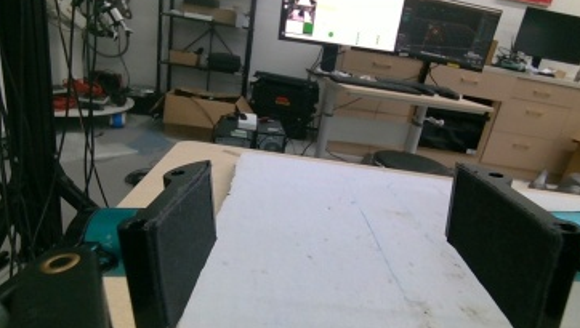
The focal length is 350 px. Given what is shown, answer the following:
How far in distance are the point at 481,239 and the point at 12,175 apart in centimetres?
111.1

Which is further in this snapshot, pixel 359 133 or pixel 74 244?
pixel 359 133

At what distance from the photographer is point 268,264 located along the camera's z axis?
0.25 meters

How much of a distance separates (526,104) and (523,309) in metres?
3.33

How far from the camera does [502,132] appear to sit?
9.369 ft

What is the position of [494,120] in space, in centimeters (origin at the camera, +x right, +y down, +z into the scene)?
(168.9, -35.8, 282.4)

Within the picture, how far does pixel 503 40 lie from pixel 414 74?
1.09 meters

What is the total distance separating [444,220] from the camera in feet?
1.18

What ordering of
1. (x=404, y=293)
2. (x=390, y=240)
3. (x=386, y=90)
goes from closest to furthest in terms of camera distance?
(x=404, y=293) → (x=390, y=240) → (x=386, y=90)

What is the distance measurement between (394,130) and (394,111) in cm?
15.4

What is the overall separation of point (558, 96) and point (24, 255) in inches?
138.22

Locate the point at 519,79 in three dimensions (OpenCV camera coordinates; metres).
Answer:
(1.823, -0.673, 2.701)

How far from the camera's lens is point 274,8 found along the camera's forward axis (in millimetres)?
3101

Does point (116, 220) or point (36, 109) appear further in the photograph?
point (36, 109)

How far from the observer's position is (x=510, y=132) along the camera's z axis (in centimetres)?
285.5

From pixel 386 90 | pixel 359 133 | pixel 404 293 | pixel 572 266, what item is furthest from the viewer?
pixel 359 133

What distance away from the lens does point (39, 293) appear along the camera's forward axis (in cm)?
5.5

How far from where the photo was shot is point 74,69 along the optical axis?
261.1 cm

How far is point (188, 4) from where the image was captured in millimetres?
3030

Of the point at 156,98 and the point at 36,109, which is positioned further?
the point at 156,98

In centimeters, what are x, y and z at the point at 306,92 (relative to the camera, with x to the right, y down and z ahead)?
(13.4, -56.6, 274.0)

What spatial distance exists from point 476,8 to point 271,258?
2112 millimetres

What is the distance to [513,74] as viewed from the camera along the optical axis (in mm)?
2683
